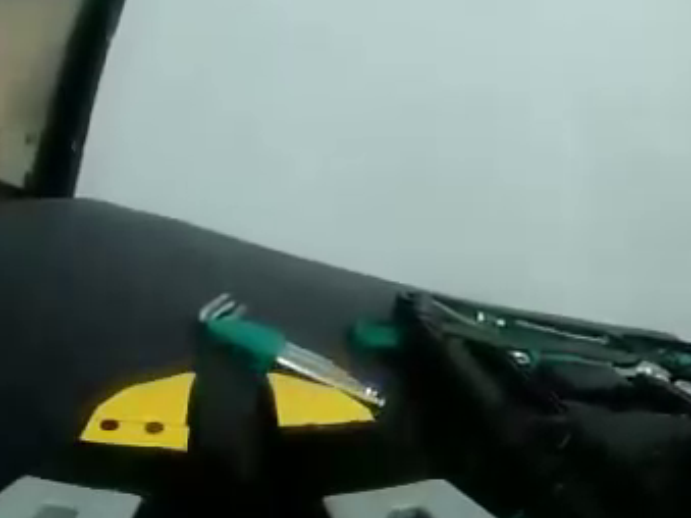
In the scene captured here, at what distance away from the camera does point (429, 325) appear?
0.952ft

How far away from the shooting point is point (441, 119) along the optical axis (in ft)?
2.033

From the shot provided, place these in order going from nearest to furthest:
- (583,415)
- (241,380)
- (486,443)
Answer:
(486,443) → (583,415) → (241,380)

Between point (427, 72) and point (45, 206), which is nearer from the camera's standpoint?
point (45, 206)

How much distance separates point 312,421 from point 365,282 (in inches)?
18.26

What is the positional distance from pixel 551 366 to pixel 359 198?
1.405 ft

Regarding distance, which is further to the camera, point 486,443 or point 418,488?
point 486,443

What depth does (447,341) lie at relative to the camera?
0.258 metres

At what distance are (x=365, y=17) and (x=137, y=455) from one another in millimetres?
652

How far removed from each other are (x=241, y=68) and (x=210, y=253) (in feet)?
0.976

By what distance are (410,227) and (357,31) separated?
30.3 centimetres

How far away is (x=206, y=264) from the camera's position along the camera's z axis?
16.59 inches

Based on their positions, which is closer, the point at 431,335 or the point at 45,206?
the point at 431,335

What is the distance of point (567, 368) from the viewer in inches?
10.10

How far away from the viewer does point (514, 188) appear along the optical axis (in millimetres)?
647

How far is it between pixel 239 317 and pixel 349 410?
204 mm

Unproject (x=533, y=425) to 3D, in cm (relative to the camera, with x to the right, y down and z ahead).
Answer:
(8.1, 7.1, 16.0)

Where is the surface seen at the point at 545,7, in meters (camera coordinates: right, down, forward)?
(0.372, -0.399, 0.597)

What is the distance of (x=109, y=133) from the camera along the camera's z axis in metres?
0.581

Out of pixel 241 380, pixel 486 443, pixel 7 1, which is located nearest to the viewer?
pixel 486 443

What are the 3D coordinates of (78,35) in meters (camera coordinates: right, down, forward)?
(-0.405, -0.342, 0.510)

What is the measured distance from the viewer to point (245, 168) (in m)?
0.611

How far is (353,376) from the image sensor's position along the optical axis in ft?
0.848
